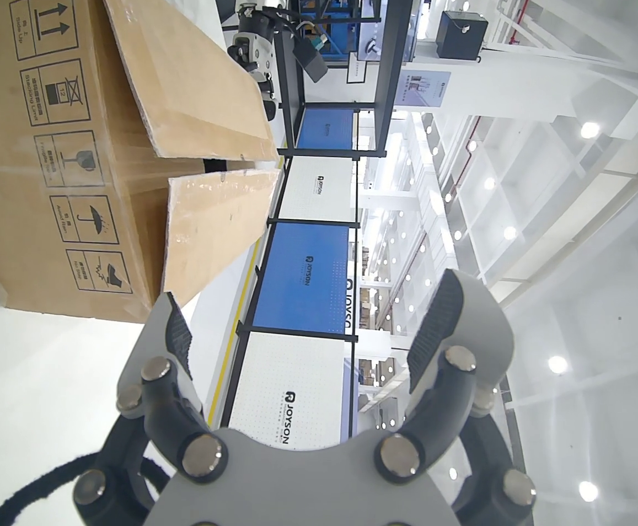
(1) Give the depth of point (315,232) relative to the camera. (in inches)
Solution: Approx. 125.2 in.
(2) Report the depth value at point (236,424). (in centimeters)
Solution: Approx. 214.2 cm.
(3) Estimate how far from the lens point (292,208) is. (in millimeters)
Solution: Approx. 3338 mm.
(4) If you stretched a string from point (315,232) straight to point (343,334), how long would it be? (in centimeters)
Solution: Approx. 123.2 cm.
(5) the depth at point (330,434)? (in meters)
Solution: Approx. 2.106 m.
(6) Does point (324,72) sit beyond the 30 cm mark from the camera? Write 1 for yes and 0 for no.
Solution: 1
